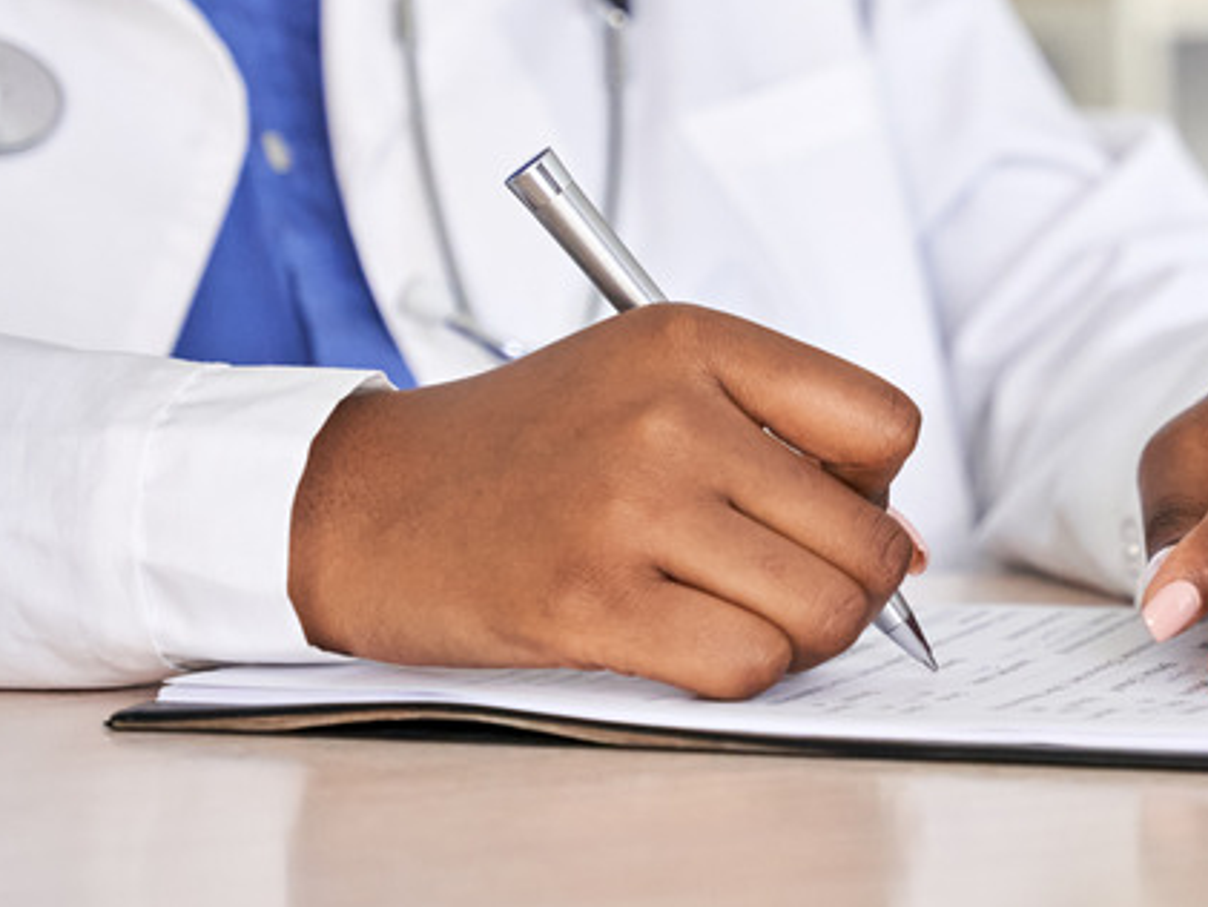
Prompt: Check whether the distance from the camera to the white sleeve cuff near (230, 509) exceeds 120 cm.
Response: No.

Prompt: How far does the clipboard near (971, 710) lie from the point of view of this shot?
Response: 71.2 cm.

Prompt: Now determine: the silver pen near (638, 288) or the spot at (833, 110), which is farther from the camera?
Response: The spot at (833, 110).

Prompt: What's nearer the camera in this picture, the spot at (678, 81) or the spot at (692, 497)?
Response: The spot at (692, 497).

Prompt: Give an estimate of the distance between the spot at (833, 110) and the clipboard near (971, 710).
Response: 36.9 cm.

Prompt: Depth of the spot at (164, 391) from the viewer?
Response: 75.4 cm.

